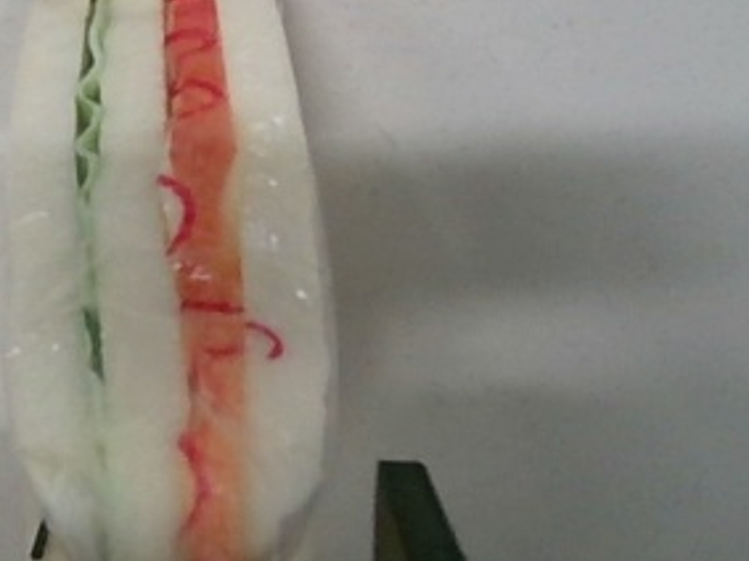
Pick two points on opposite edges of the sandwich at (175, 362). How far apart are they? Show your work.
Real size ≈ 4.7 cm
Endpoints: (6, 362), (334, 362)
Size in pixels = 334 - 6 = 328 px
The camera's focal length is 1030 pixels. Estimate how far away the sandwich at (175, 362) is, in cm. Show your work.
Distance = focal length · real size / size in pixels = 1030 · 4.7 / 328 = 14.8 cm
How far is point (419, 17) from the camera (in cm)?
20.8
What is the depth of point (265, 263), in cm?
14.6
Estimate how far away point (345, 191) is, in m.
0.213
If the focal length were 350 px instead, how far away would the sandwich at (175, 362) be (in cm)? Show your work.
Distance = focal length · real size / size in pixels = 350 · 4.7 / 328 = 5.0 cm
